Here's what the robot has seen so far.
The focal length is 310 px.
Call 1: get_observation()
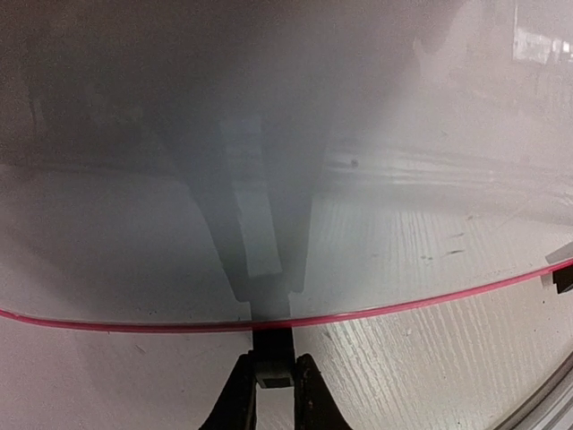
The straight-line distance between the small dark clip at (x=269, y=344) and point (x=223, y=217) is 49 millimeters.
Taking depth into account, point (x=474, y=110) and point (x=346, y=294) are 101 millimeters apart.
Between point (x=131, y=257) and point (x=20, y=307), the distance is 76 millimeters.
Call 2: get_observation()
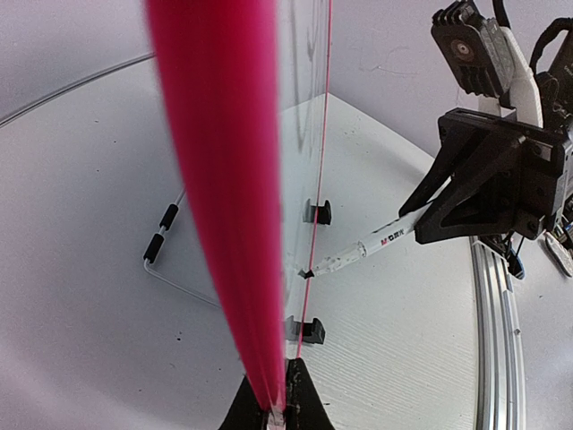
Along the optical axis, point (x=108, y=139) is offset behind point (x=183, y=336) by 113 millimeters.
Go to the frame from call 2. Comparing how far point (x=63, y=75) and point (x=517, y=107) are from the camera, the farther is point (x=63, y=75).
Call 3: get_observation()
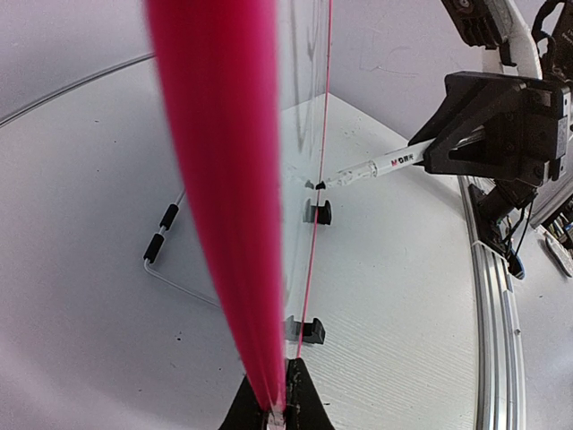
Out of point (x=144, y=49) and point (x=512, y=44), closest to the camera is point (x=512, y=44).
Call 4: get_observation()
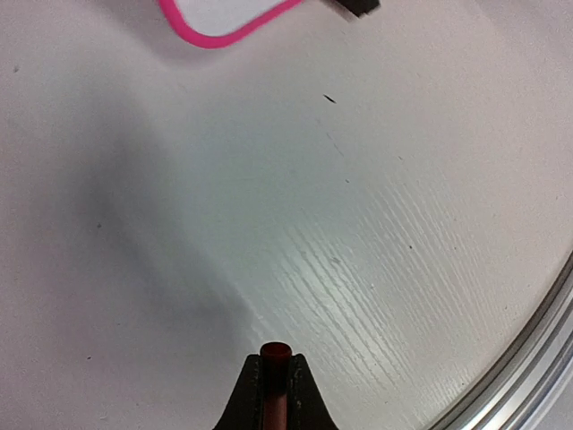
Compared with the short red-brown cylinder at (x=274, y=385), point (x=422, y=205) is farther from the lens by 65 millimeters.
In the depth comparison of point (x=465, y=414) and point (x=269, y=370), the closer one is point (x=269, y=370).
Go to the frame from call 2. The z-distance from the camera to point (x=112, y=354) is 193 millimeters.
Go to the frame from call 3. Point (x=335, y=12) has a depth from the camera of 594 millimeters.
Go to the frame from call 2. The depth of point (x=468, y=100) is 594 millimeters.
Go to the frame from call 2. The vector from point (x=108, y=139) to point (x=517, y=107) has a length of 416 millimeters.
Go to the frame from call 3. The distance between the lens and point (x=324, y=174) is 445 millimeters.
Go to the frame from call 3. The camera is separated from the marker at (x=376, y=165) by 150 millimeters.
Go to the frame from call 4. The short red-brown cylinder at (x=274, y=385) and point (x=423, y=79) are 177 millimeters apart.
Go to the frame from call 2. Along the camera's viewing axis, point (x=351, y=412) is 223 millimeters out.
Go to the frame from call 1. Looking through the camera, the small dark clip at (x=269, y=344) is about 98 millimeters away.
